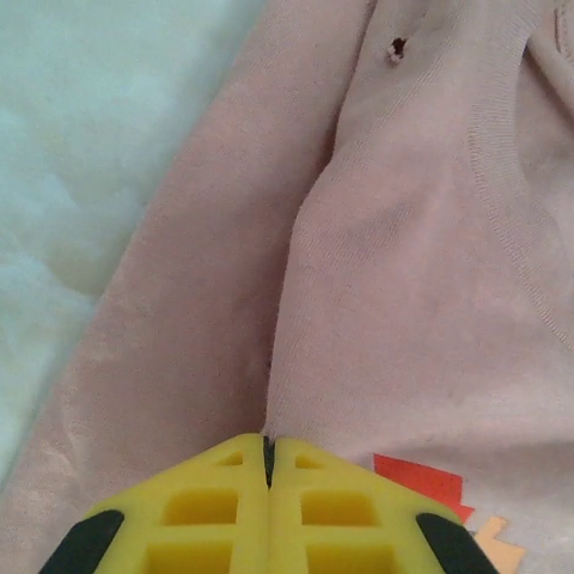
how much do we shift the wrist sideways to center the fingers on the pink cloth at x=405, y=275
Use cm. Just the number. Positive means left.
Answer: -3.9
find the forward offset of the pink cloth at x=405, y=275 from the fingertips along the gripper's pointing direction
Use cm. Just the number.
Answer: 5.5
